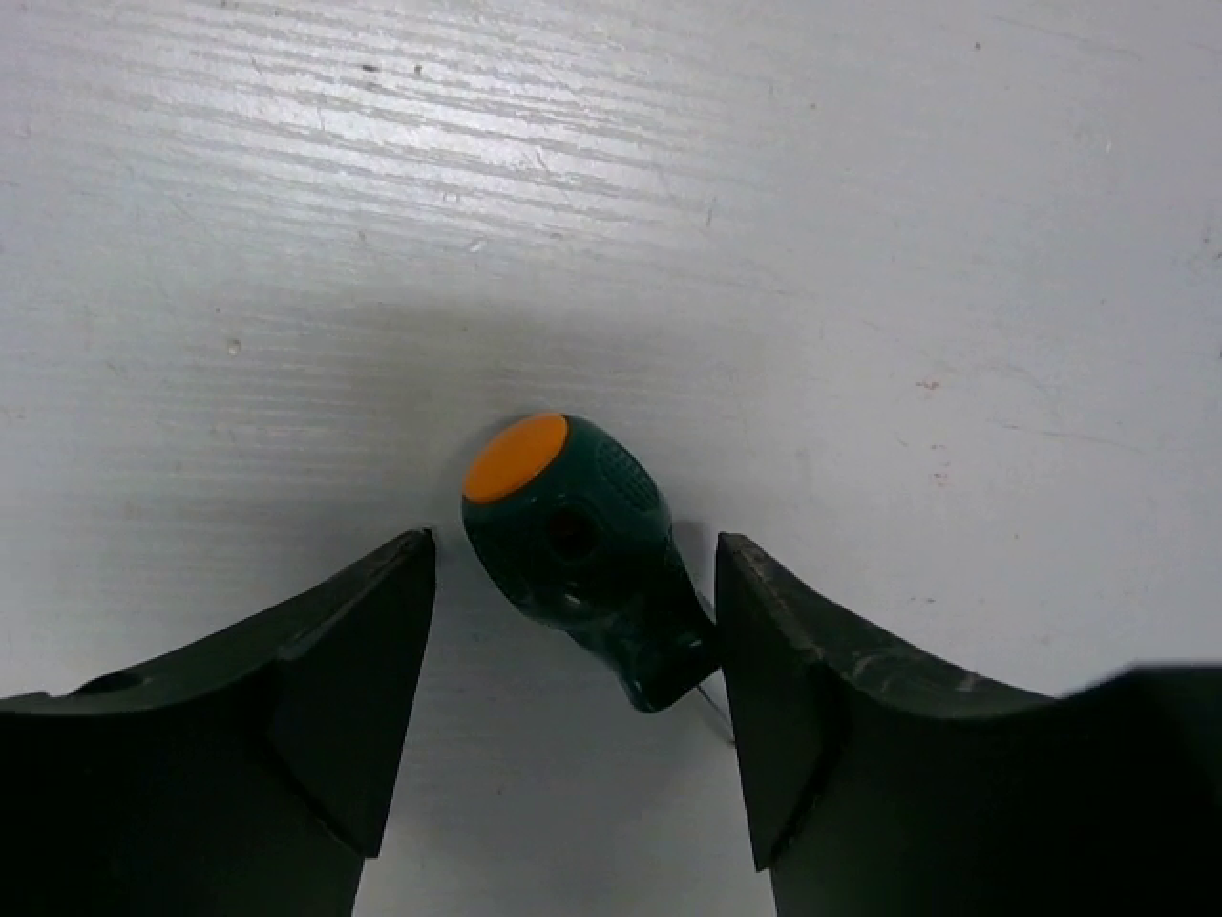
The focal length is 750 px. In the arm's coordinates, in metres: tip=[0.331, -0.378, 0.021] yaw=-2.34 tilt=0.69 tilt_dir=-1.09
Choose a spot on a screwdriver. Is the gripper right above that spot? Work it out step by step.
Screwdriver: pixel (554, 507)
Where the gripper would land: (569, 550)
Gap right in the picture ≈ -0.007 m
Gap up in the picture ≈ 0.016 m
Picture right, in the arm's axes = (cos(yaw), sin(yaw)) = (cos(-2.34), sin(-2.34)) = (-0.696, -0.718)
Picture up, in the arm's axes = (-sin(yaw), cos(yaw)) = (0.718, -0.696)
Move = gap right * picture right + gap up * picture up = -0.007 * (-0.696, -0.718) + 0.016 * (0.718, -0.696) = (0.016, -0.006) m
New position = tip + move = (0.331, -0.378) + (0.016, -0.006) = (0.347, -0.384) m
Length of the move = sqrt(0.016^2 + (-0.006)^2) = 0.017 m
Lined up (within 0.02 m)? 0.017 < 0.02, so yes
